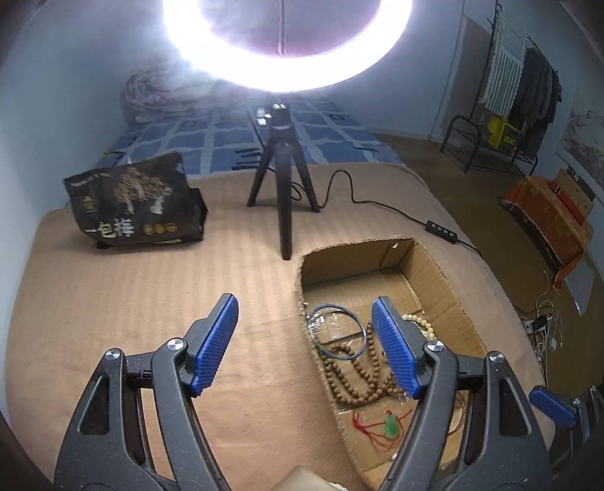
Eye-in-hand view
What's the depth to the black tripod at x=283, y=196? Tell me briefly.
Answer: The black tripod at x=283, y=196 sits 30.0 cm from the camera.
How far does the black printed bag at x=132, y=204 lie from the point of view of this shot? Tell me briefly.
Answer: The black printed bag at x=132, y=204 lies at roughly 26.6 cm from the camera.
Depth difference? point x=377, y=84 vs. point x=136, y=284. Tell me briefly.
Answer: How much farther point x=377, y=84 is than point x=136, y=284 from the camera: 110.5 cm.
